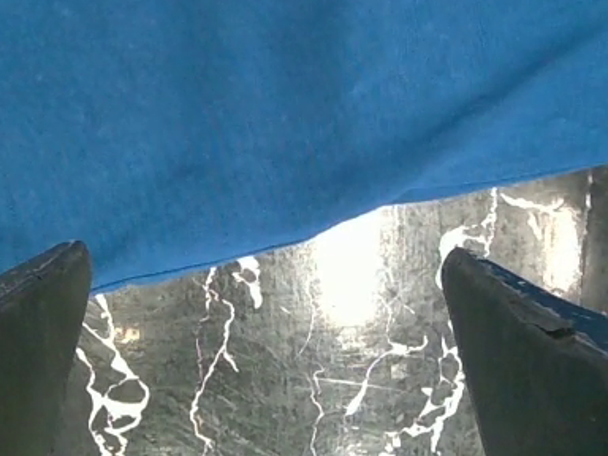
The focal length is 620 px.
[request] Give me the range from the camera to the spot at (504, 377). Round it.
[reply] 5 inches
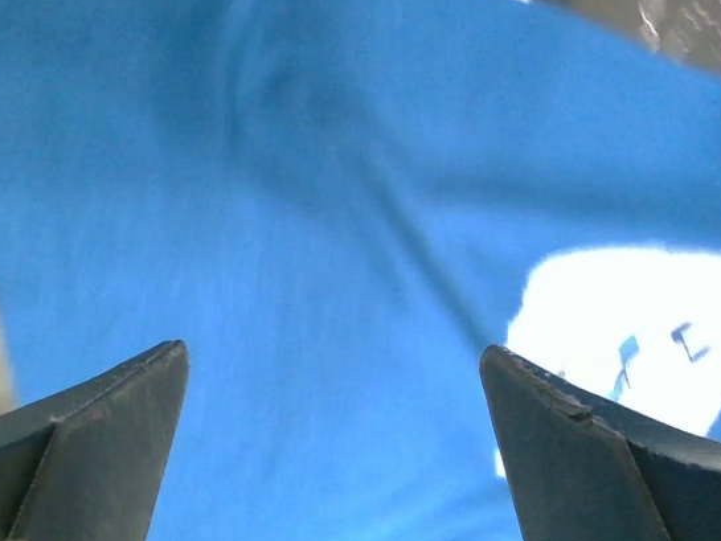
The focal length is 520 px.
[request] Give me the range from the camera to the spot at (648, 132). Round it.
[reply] 10 inches
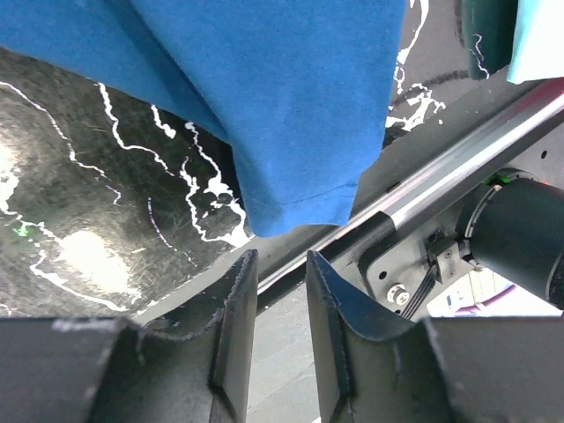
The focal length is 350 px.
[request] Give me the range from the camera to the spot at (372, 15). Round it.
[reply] 6 inches
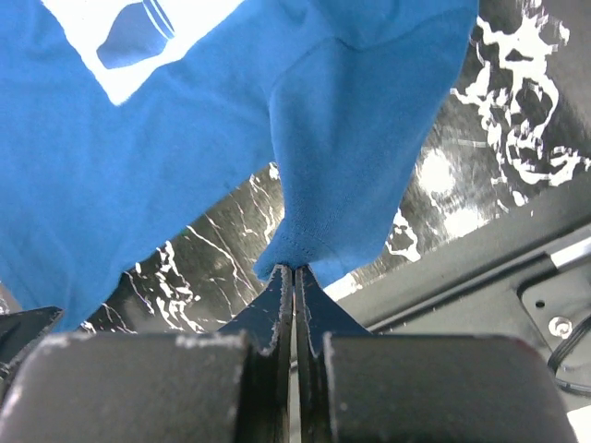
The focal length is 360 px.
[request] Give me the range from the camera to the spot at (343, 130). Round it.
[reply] 9 inches
